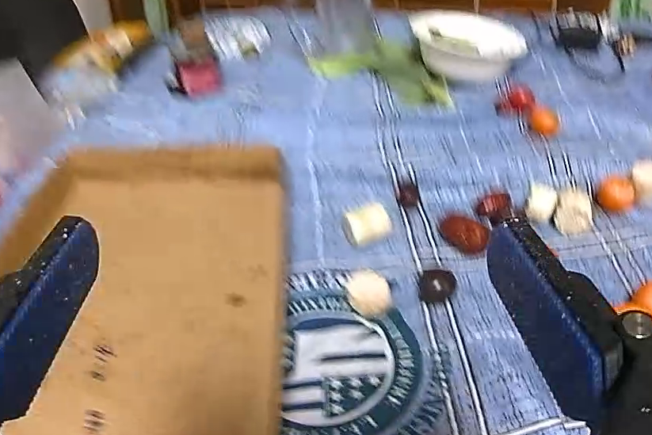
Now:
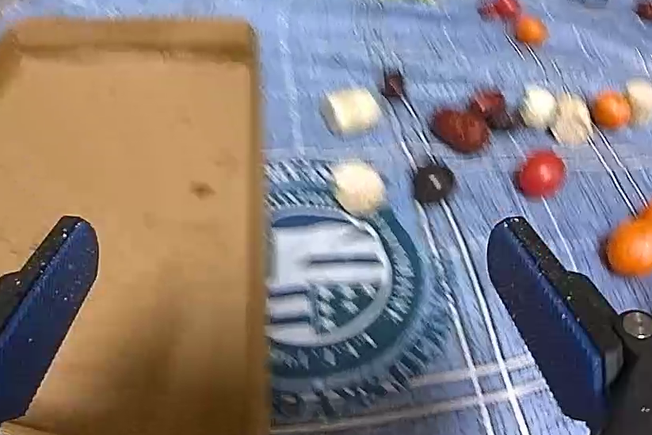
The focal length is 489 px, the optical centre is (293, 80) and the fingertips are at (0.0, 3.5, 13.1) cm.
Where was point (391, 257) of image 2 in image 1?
[395, 352]
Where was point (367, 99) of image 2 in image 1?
[380, 212]
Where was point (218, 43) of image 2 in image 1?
[248, 167]
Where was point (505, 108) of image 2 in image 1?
[510, 207]
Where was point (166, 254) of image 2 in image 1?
[203, 353]
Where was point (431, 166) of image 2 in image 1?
[435, 271]
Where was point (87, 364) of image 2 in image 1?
out of view
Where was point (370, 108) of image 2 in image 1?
[382, 222]
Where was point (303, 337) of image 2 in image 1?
[315, 419]
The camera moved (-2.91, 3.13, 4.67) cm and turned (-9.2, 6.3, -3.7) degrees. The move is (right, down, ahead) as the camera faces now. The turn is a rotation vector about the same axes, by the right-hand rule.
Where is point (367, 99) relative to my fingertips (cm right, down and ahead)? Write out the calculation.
Match in image 1: (380, 212)
Lens distortion: small
With the camera's turn undone = (380, 212) rotated by (9.2, -6.3, 3.7) degrees = (318, 133)
Shift in x = 318 - 367 = -49 px
Pixels from centre = 318 - 293 = 25 px
Depth = (focal length × move right - pixels from centre × move ahead) / shift = (489 × (-2.91) - 25 × 4.67) / (-49) = (-1422.99 - 116.75) / (-49) = -1539.74 / (-49) = 31.4 cm
Right of the camera = (x - centre x) × depth / focal length = (367 - 293) × 31.4 / 489 = 4.8 cm
Down from the camera = (y - centre y) × depth / focal length = (99 - 80) × 31.4 / 489 = 1.2 cm
Offset = (right, down, depth) - fingertips = (4.8, 1.2, 31.4) - (0.0, 3.5, 13.1) = (4.8, -2.3, 18.3) cm
Between the fingers? no
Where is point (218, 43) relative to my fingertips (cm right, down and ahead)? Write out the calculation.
Match in image 1: (248, 167)
Lens distortion: small
With the camera's turn undone = (248, 167) rotated by (9.2, -6.3, 3.7) degrees = (191, 84)
Shift in y = 84 - 43 = 41 px
Pixels from centre = 84 - 80 = 4 px
Depth = (focal length × move down - pixels from centre × move ahead) / shift = (489 × 3.13 - 4 × 4.67) / 41 = (1530.57 - 18.68) / 41 = 1511.89 / 41 = 36.9 cm
Right of the camera ≈ -5.8 cm
Down from the camera ≈ -2.9 cm
Offset = (right, down, depth) - fingertips = (-5.8, -2.9, 36.9) - (0.0, 3.5, 13.1) = (-5.8, -6.4, 23.8) cm
Between the fingers? no
